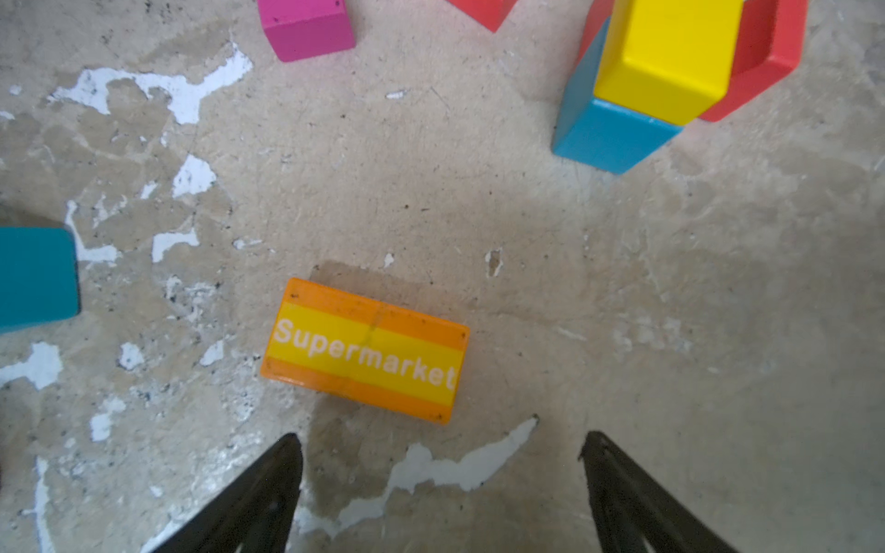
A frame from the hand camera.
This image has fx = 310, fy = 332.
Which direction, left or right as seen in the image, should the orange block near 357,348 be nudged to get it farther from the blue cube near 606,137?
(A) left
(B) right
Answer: A
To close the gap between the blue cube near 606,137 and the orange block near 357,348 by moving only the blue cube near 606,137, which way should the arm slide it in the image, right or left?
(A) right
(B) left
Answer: B
